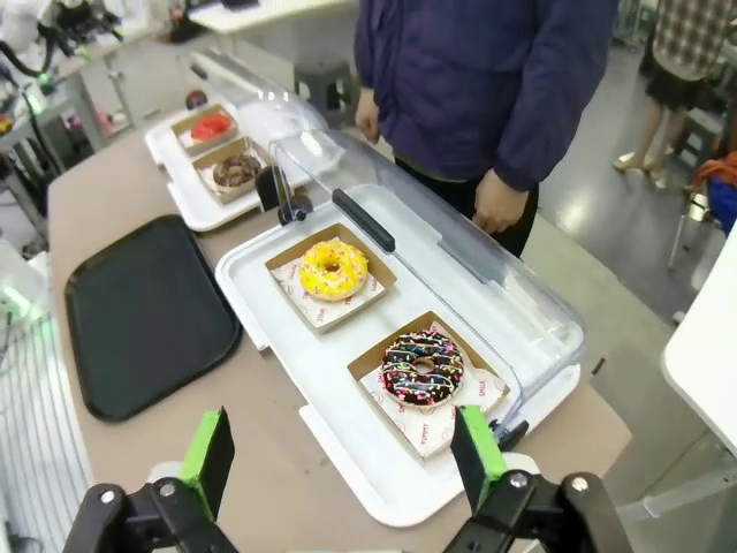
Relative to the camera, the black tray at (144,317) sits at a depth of 57.3 cm.
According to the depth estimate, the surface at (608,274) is 154.6 cm from the camera.
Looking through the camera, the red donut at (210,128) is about 83.6 cm away.
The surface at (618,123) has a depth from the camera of 234.5 cm.
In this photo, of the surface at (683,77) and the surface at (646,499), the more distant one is the surface at (683,77).
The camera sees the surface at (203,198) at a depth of 72.3 cm.
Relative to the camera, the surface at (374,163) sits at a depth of 50.8 cm.
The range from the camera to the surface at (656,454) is 107.3 cm.
